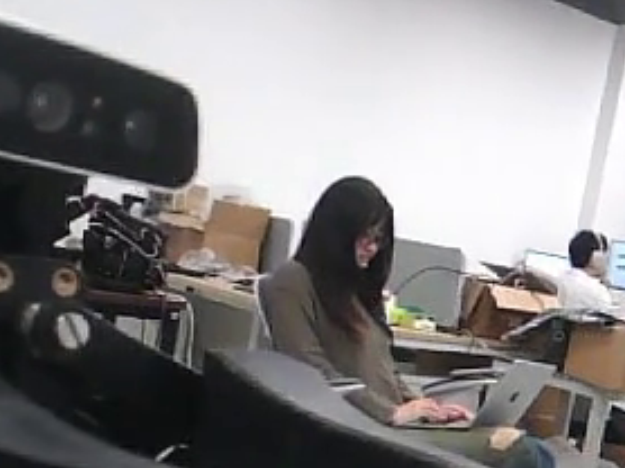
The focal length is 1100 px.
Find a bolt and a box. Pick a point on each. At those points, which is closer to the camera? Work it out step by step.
Bolt: at (73, 331), depth: about 19.5 cm
Box: at (612, 358), depth: about 370.9 cm
Depths: 19.5 < 370.9
Answer: bolt
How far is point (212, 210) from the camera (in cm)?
498.9
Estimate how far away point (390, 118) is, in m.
5.575
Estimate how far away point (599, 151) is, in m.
6.353
